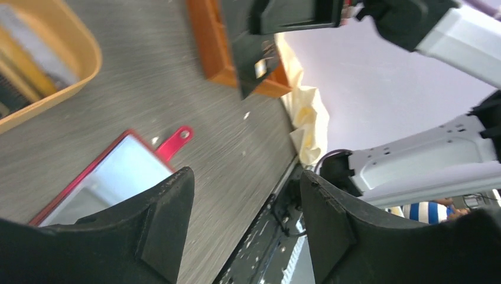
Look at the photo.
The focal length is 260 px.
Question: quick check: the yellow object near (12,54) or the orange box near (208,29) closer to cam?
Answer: yellow object

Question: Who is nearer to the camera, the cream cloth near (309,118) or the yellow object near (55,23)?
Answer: yellow object

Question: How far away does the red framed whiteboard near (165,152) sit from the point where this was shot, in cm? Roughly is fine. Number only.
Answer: 33

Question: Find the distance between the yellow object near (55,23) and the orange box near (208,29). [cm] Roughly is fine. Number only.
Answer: 25

